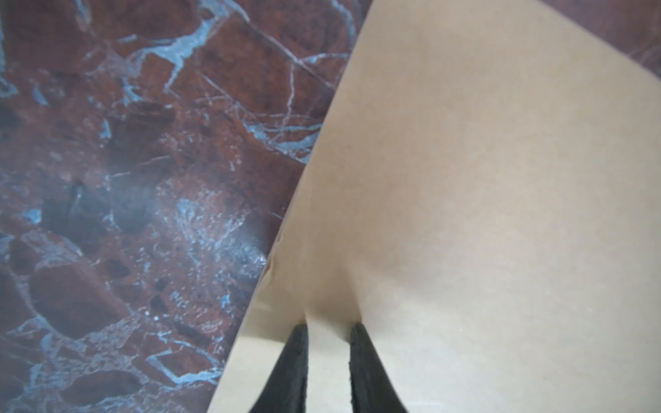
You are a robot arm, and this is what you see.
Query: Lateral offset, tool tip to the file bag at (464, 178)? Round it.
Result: 5cm to the right
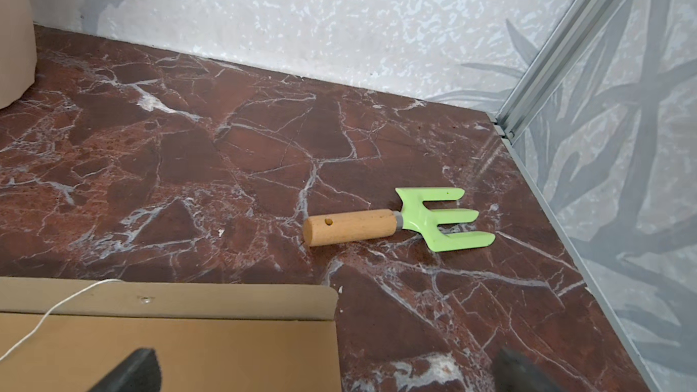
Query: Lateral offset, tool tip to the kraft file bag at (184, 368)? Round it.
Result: 8cm to the left
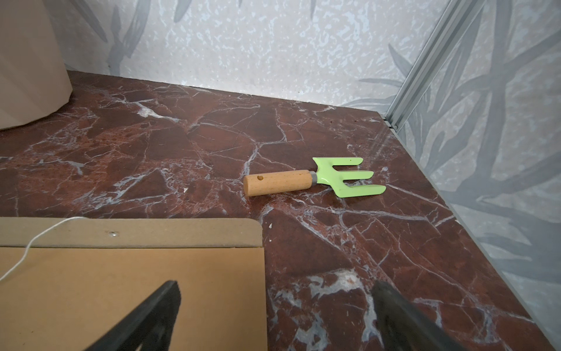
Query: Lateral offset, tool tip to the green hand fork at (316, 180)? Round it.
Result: 5cm to the right
